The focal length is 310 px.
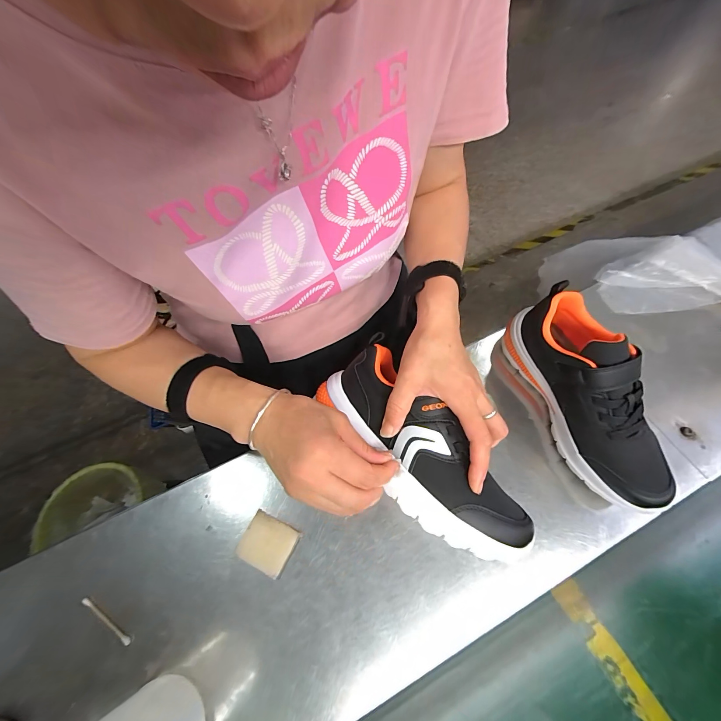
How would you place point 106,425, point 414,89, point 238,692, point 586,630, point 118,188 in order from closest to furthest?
point 118,188 < point 414,89 < point 238,692 < point 586,630 < point 106,425

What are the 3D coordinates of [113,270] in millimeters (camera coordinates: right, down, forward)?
(-179, -65, 222)

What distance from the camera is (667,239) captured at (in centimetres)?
51.1

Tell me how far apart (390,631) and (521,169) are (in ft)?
7.60

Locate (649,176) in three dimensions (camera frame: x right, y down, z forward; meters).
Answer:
(1.699, -1.086, 1.811)

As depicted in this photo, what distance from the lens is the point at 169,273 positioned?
23.0 centimetres

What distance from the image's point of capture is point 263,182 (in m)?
0.21

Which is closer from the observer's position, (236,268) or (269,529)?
(236,268)

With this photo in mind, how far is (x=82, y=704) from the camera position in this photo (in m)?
0.28

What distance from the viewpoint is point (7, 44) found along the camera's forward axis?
12.6cm

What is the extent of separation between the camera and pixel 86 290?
22.2 centimetres

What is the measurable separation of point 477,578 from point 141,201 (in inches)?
16.77

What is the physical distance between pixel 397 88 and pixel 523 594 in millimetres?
460

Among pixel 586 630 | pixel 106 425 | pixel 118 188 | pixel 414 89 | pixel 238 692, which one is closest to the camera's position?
pixel 118 188

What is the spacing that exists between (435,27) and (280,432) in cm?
30.1

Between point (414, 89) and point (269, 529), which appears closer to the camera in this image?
point (414, 89)

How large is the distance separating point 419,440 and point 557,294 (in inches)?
9.21

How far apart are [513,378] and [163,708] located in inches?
19.51

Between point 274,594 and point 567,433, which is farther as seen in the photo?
point 567,433

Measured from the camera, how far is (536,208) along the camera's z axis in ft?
5.60

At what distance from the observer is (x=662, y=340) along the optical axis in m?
0.43

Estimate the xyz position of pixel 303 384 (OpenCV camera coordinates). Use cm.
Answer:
(-8.0, 3.4, 43.6)

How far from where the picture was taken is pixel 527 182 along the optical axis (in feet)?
5.87
